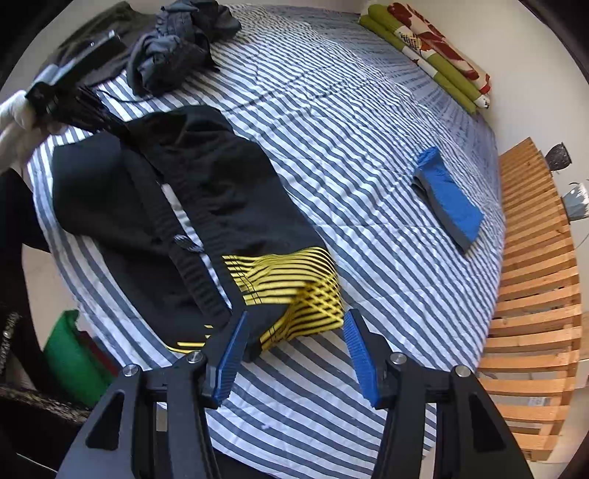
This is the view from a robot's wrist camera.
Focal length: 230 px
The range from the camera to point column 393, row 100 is 46 cm.
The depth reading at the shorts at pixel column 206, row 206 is 23 cm.
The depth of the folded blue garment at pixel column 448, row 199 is 39 cm.
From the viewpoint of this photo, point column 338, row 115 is 37 cm away.
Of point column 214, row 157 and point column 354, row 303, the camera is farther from point column 354, row 303.
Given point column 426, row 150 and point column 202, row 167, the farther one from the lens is point column 426, row 150.
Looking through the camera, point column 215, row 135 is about 25 cm away.
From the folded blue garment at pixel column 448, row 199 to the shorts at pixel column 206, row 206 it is 45 cm.
